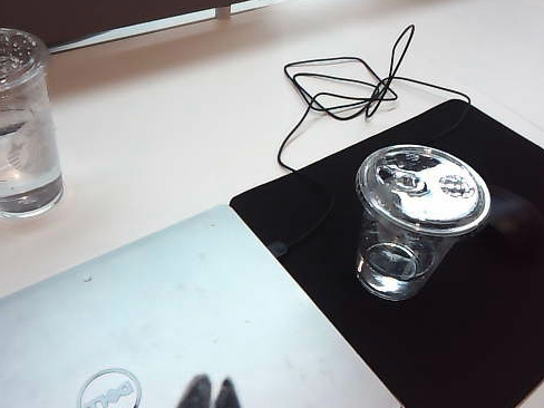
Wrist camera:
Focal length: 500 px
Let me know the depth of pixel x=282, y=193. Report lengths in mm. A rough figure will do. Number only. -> 508
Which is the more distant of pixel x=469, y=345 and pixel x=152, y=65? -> pixel x=152, y=65
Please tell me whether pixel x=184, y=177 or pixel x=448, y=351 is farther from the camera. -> pixel x=184, y=177
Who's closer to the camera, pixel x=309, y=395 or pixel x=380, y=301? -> pixel x=309, y=395
